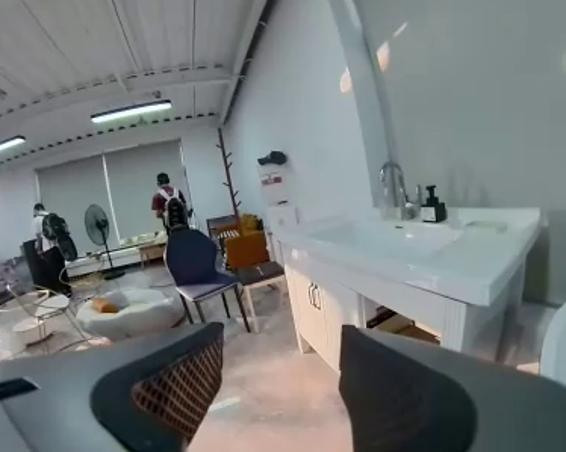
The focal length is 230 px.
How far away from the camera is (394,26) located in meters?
0.862

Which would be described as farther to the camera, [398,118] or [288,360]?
[288,360]

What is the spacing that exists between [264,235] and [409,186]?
5.655 ft

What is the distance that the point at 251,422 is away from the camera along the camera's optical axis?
87.6cm

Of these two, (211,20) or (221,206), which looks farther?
(221,206)

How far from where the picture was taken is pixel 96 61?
74.18 inches

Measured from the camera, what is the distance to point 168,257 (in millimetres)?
1612

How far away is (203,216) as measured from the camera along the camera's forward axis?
4.299 meters

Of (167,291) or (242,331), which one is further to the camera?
(167,291)

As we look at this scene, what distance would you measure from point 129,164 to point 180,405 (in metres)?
4.923

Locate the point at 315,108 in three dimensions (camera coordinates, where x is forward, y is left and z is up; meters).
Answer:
(1.478, -0.231, 0.833)

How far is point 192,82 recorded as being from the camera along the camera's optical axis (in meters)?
2.778

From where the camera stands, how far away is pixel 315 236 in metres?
1.091

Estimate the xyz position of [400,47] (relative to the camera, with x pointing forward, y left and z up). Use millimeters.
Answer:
(884, -596, 897)

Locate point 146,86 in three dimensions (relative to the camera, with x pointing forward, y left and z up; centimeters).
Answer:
(257.6, 192.5, 193.1)

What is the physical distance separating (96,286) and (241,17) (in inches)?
179.10

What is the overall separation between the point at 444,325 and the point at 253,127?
10.157 feet

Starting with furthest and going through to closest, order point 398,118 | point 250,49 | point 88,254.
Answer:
point 88,254, point 250,49, point 398,118

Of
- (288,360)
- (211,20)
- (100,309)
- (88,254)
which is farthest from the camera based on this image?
(88,254)

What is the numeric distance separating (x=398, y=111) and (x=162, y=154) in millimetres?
4270

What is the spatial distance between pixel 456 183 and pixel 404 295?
2.198 ft

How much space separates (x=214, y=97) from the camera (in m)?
3.756

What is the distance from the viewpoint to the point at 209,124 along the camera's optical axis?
420.5 cm
